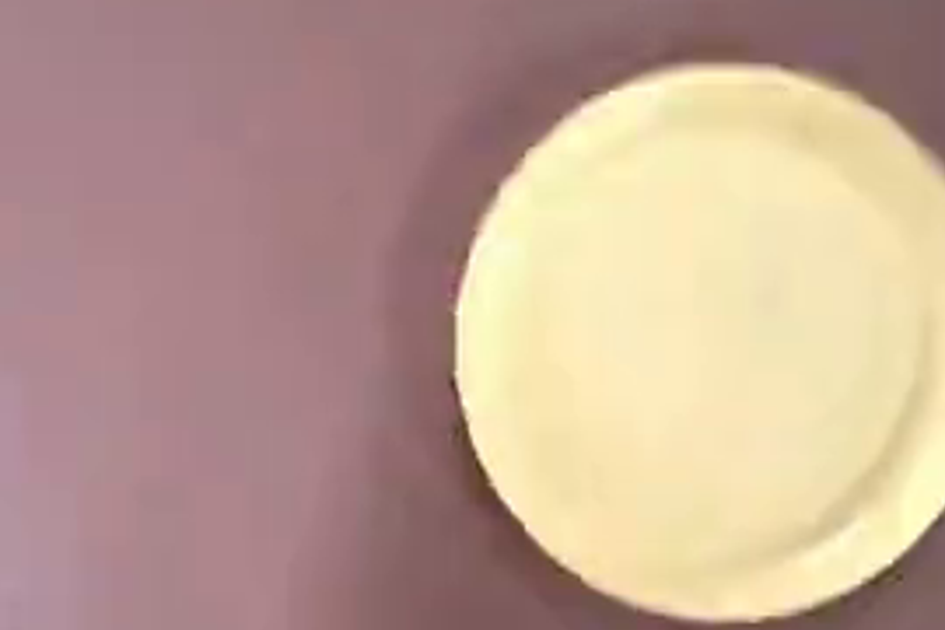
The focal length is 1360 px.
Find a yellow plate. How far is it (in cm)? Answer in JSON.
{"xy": [726, 299], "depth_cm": 47.2}
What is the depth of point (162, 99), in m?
0.464
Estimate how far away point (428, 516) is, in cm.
47.1
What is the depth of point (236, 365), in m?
0.466
